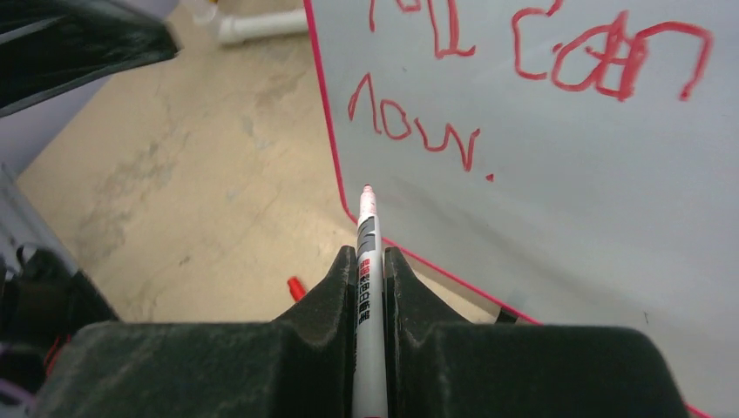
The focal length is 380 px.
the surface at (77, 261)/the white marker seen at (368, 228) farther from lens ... The surface at (77, 261).
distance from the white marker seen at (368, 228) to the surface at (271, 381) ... 5.1 in.
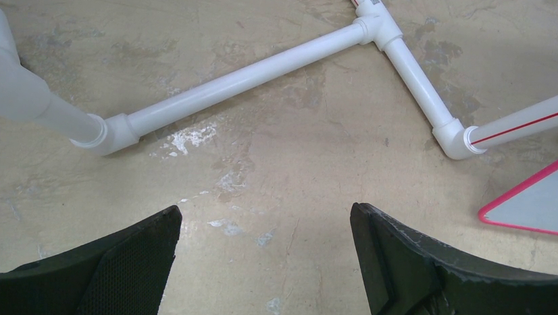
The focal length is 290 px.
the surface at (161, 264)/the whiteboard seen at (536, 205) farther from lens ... The whiteboard seen at (536, 205).
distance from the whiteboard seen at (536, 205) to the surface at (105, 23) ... 20.9 in.
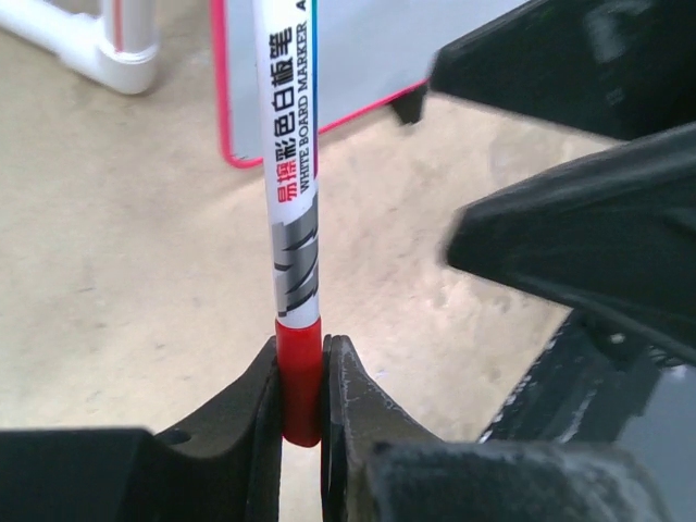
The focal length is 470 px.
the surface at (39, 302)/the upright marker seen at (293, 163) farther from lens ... The surface at (39, 302).
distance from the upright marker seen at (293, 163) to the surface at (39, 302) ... 9.5 in.
